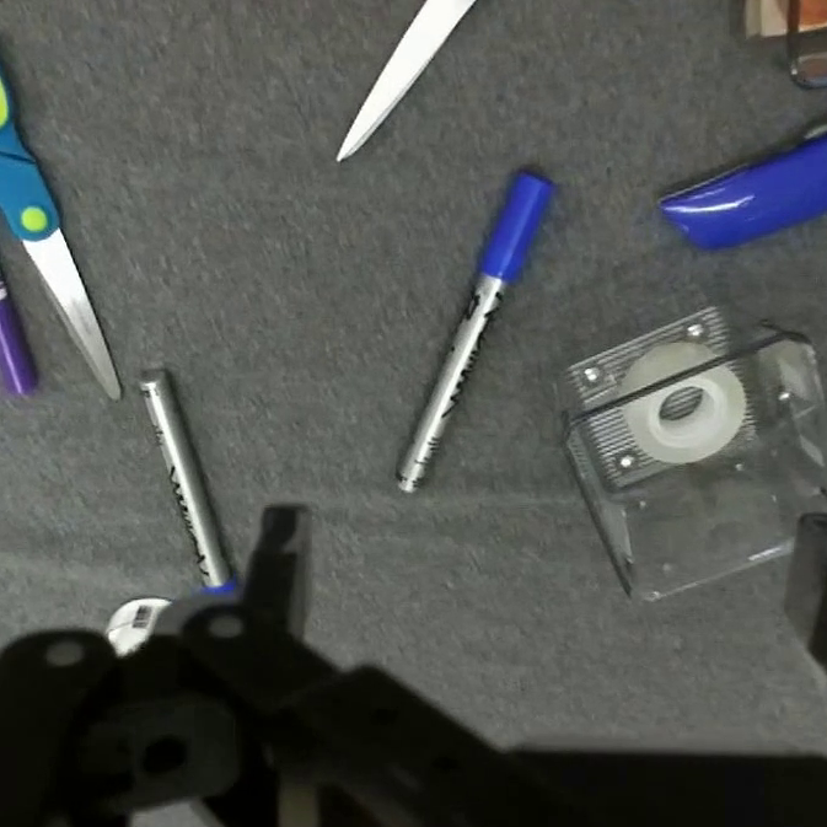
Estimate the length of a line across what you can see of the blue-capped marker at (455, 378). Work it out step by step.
Physical size ≈ 16.6 cm
Edges: (410, 492), (536, 174)
Apparent size = √((536 − 410)² + (492 − 174)²) = 342 px
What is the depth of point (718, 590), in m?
0.50
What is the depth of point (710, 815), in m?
0.09
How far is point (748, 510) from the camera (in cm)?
41.4
